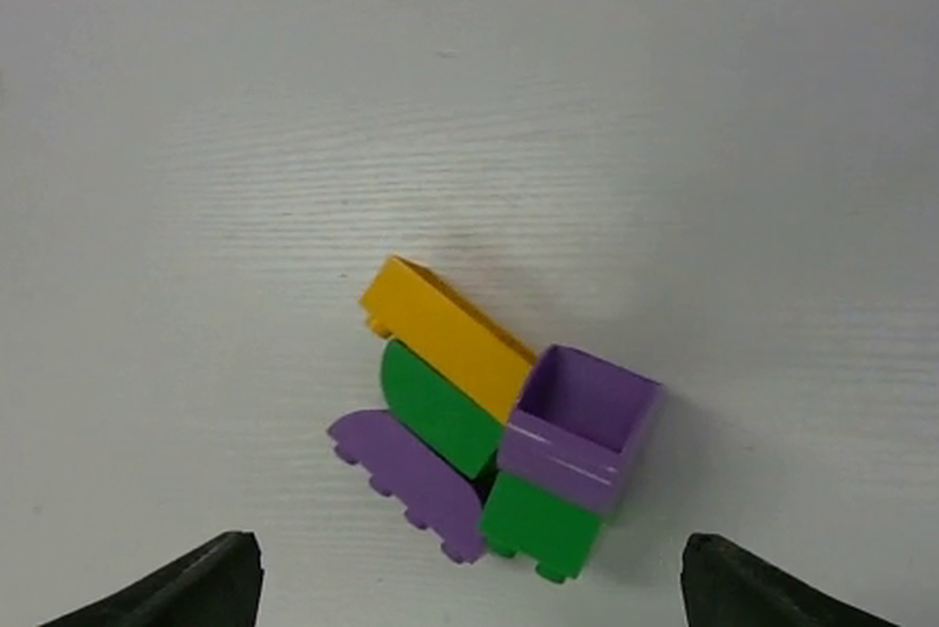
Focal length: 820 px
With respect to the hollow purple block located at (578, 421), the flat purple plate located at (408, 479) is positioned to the left in the frame.
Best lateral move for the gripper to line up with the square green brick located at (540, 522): right.
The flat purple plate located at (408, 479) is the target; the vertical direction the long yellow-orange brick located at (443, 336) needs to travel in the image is down.
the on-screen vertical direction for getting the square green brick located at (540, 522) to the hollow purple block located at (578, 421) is up
